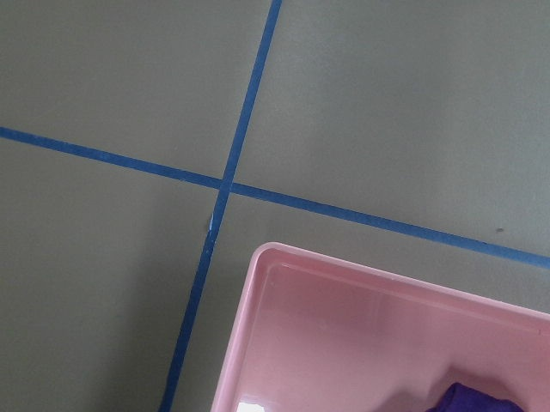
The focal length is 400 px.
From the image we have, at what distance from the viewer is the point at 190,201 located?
37.4 centimetres

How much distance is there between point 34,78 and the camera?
0.394m

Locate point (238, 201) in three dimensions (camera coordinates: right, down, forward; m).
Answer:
(-0.035, -0.003, 0.374)

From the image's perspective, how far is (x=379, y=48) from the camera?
400 millimetres

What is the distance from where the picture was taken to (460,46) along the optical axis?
400mm

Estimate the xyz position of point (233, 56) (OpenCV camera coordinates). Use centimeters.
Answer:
(-4.3, -14.9, 39.8)

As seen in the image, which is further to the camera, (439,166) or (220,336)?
(439,166)

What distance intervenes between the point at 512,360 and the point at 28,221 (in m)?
0.455

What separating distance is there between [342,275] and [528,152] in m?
0.218

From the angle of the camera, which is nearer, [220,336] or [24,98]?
[220,336]

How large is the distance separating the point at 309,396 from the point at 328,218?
15.6 cm

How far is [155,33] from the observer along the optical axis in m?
0.402

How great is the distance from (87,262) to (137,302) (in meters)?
0.061

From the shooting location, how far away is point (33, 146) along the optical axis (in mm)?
383

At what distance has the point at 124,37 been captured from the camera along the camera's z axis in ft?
1.317

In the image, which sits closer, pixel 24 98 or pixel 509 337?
pixel 509 337

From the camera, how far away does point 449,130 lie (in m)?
0.385

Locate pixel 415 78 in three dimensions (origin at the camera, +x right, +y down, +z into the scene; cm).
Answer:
(13.8, -12.5, 39.4)

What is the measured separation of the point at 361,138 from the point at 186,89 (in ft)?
0.583

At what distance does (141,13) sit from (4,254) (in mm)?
270

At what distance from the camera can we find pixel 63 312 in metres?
0.357
